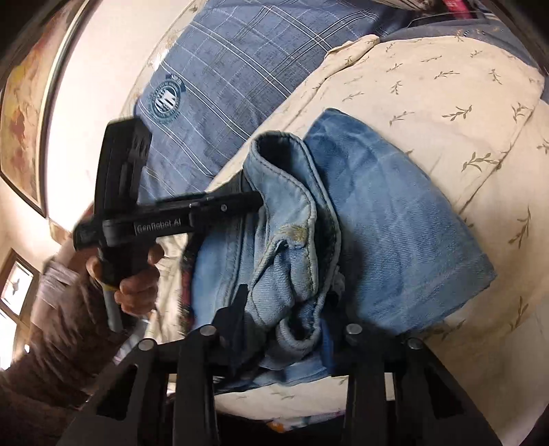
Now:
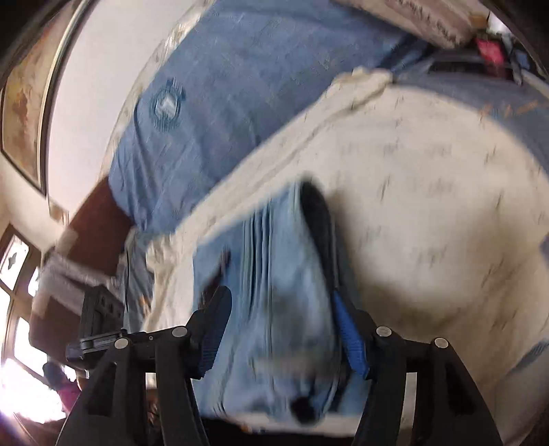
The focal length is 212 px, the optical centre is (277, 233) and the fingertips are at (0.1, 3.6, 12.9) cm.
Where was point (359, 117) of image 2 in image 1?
[357, 65]
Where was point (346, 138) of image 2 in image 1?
[348, 80]
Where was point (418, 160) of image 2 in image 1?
[416, 72]
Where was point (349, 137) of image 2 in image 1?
[351, 79]
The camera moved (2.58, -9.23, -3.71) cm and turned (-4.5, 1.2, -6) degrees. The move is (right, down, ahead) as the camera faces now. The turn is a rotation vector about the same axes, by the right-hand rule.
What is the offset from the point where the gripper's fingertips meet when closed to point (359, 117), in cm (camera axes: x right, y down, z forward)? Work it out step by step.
Match in image 1: (357, 65)
Lens distortion: too large to triangulate
Estimated depth ~ 25.0 cm
Right of the camera ~ 11.5 cm
Down from the camera ~ -16.2 cm
From the fingertips = (right, down, depth) - fingertips = (11.5, -16.2, 25.0) - (0.1, 3.6, 12.9) = (11.4, -19.8, 12.1) cm
Between the fingers? no
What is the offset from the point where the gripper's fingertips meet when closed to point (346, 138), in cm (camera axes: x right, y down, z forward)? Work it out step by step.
Match in image 1: (348, 80)
Lens distortion: too large to triangulate
Estimated depth ~ 25.1 cm
Right of the camera ~ 9.2 cm
Down from the camera ~ -12.6 cm
From the fingertips = (right, down, depth) - fingertips = (9.2, -12.6, 25.1) - (0.1, 3.6, 12.9) = (9.1, -16.2, 12.2) cm
Between the fingers? no
